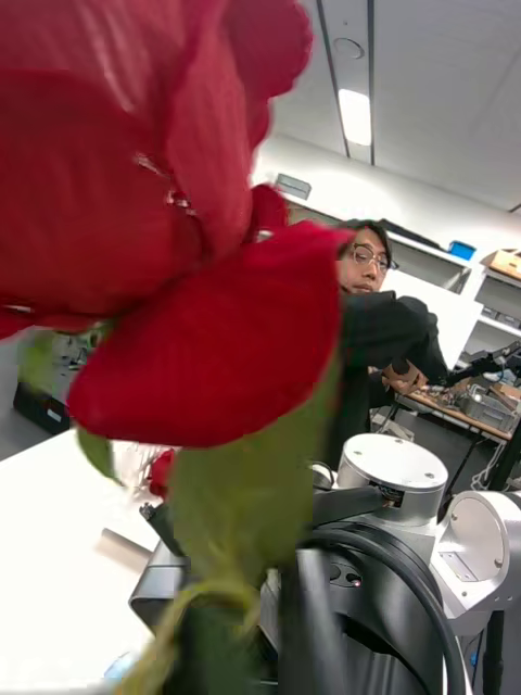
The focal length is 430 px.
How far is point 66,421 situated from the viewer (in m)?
2.044

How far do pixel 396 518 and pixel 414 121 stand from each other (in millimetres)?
4418

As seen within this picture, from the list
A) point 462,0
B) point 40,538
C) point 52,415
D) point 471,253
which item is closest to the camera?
point 40,538

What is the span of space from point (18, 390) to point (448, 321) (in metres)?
2.368

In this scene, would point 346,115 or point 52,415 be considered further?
point 346,115

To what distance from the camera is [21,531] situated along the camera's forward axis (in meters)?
0.528

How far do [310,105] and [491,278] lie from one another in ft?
9.304

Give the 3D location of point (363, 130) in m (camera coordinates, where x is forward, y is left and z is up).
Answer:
(4.394, -1.089, 2.258)

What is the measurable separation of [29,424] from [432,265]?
4.641 m

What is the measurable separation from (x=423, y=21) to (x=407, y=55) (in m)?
0.367

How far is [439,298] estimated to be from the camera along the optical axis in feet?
8.187

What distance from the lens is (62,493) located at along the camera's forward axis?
2.036 feet

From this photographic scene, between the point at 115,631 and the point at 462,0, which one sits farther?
the point at 462,0

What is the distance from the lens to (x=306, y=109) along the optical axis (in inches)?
174.80

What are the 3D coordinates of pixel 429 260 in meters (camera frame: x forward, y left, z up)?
(5.126, -2.066, 1.062)

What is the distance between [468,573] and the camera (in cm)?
30.3

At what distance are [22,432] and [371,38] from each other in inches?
133.93

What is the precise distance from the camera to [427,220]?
5.065 metres

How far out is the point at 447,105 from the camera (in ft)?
11.239

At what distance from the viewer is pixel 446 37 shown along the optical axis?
2.738 meters

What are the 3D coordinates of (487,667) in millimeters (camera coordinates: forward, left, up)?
(1149, -626, -873)

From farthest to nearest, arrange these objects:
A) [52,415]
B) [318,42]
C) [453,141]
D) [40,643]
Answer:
[453,141], [318,42], [52,415], [40,643]

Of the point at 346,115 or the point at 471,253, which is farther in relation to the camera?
the point at 471,253
